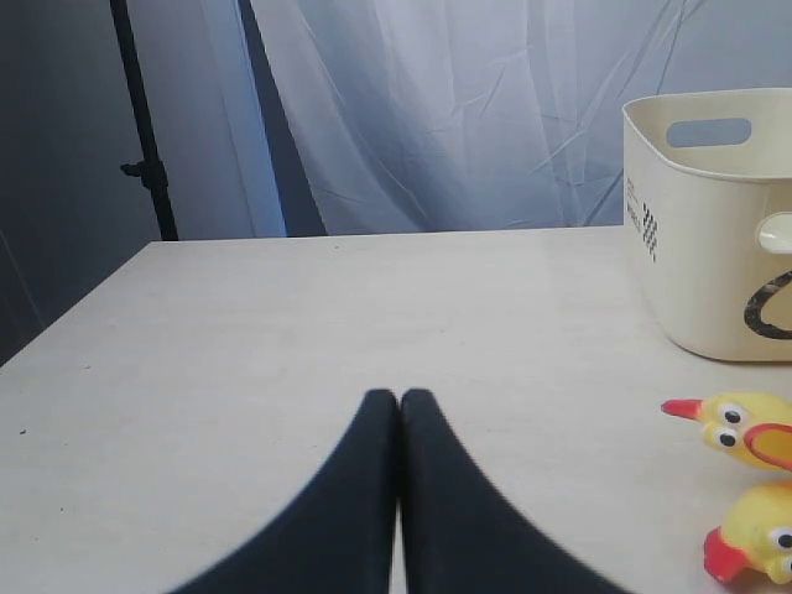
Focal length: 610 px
Prompt: whats the distance to the heads at (x=743, y=427) from the gripper fingers
(in millimetres)
Response: Distance is 234 mm.

